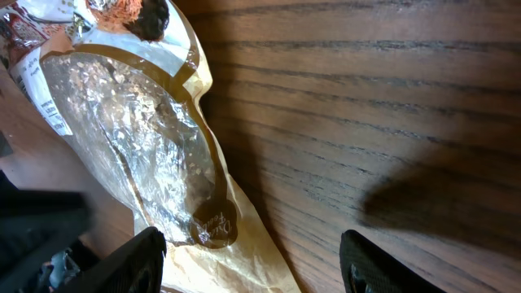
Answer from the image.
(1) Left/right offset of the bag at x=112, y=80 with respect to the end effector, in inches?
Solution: Compared with the fingertips, the bag at x=112, y=80 sits off to the side by 2.1 inches to the left.
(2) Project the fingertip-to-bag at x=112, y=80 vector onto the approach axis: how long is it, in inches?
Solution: Measured along the approach axis, the fingertips are short of the bag at x=112, y=80 by 1.0 inches.
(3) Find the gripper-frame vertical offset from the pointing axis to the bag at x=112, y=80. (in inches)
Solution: The gripper-frame vertical offset from the gripper line to the bag at x=112, y=80 comes out to 2.1 inches up.
